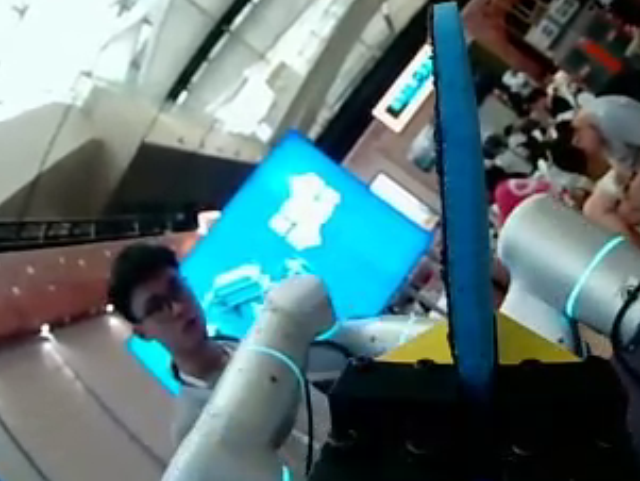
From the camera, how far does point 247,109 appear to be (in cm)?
631.0

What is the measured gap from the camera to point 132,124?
5149 millimetres

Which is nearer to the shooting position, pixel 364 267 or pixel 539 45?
pixel 364 267

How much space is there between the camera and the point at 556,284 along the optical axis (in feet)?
1.266

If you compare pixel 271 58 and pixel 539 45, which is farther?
pixel 271 58

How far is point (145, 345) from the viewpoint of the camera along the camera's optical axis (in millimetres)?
1498

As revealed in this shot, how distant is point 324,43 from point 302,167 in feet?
16.555

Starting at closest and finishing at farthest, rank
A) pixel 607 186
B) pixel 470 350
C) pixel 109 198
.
pixel 470 350 < pixel 607 186 < pixel 109 198

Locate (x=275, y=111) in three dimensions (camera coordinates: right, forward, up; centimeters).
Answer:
(-72.0, 649.3, 184.6)

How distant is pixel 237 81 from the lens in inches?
233.99

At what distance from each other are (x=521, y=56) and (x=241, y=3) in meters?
3.916

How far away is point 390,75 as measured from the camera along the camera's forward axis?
6662 mm

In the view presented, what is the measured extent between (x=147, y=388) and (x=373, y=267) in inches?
80.39

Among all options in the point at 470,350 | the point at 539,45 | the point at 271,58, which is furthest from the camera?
the point at 271,58

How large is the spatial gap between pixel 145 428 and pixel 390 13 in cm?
636.0

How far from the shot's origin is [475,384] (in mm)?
83

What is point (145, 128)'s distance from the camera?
5.355m

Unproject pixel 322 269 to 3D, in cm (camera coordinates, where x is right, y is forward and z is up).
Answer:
(0.5, 153.2, -9.7)

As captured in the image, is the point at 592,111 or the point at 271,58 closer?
the point at 592,111

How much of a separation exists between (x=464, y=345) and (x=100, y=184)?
19.530ft

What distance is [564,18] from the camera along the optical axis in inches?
172.10

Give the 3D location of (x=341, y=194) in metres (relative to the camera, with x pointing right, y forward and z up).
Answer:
(0.074, 1.557, 0.158)
